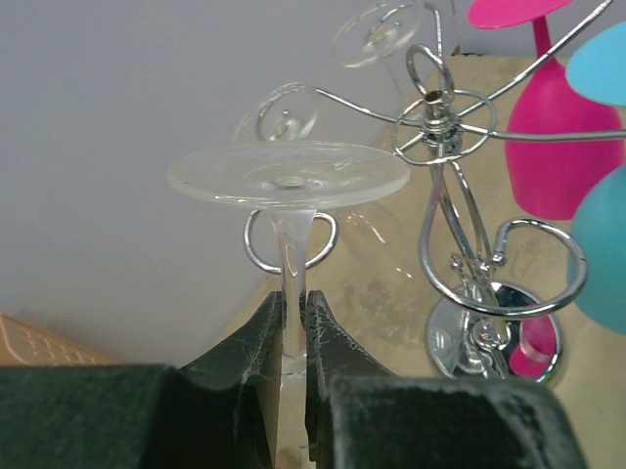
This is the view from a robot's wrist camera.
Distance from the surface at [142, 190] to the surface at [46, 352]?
0.205 m.

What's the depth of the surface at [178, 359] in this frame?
0.581 m.

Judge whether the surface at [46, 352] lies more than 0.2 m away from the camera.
Yes.

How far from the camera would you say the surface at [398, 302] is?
0.517 m.

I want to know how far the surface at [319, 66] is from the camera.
0.593 m.

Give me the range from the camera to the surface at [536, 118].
0.265 m.

